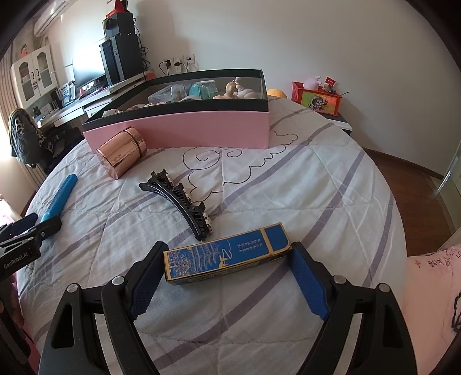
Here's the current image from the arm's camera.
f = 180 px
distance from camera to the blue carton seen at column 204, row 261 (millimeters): 95
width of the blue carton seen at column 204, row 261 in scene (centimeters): 2.0
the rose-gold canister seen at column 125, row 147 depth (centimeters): 17.3
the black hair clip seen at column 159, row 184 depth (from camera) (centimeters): 15.5
